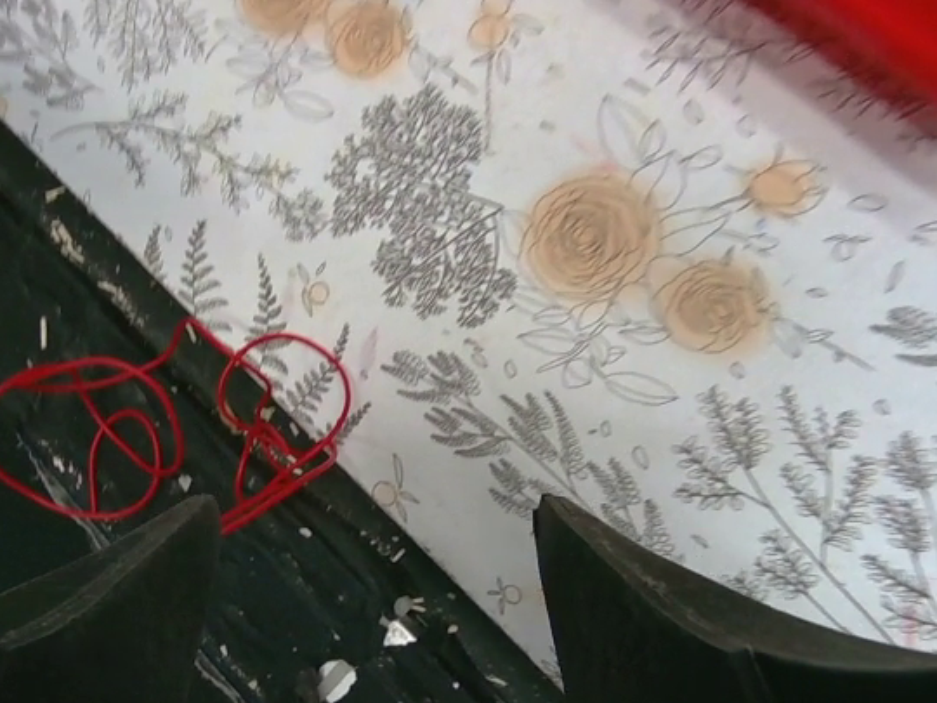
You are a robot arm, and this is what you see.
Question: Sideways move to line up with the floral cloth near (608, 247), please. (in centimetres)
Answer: Right: 7.0 cm.

